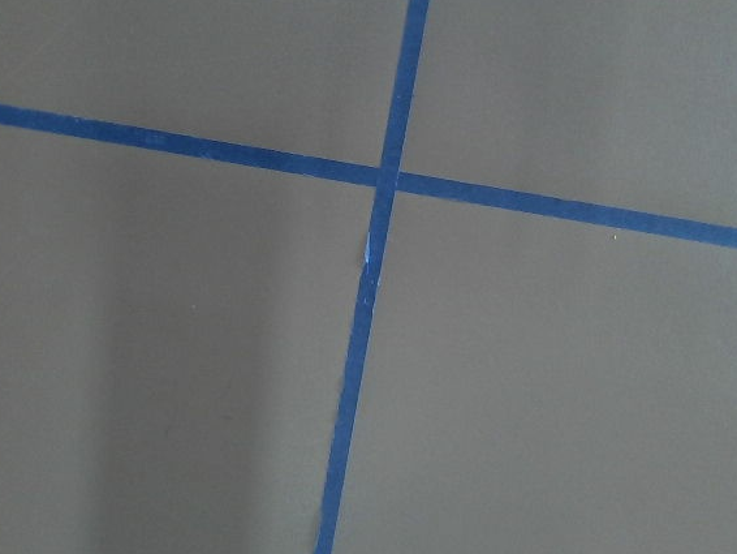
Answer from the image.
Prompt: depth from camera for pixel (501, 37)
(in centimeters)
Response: 30 centimeters

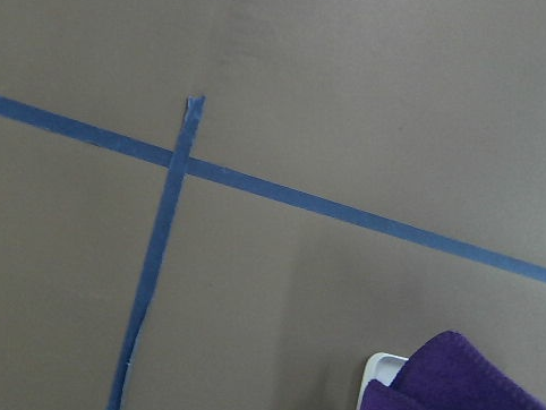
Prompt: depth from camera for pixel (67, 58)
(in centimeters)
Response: 28 centimeters

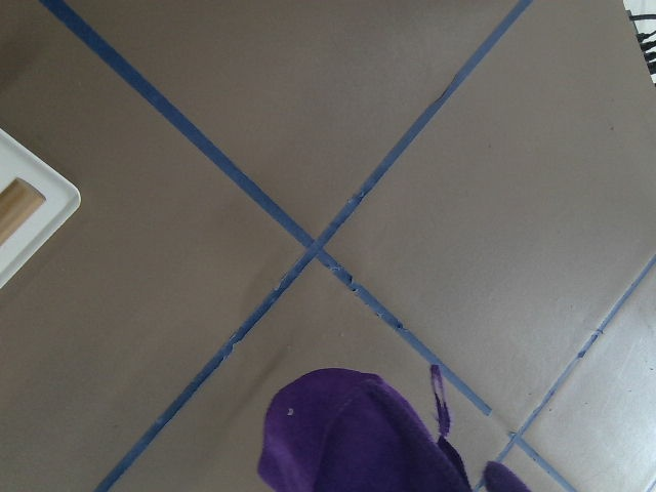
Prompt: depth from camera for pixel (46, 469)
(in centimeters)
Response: 35 centimeters

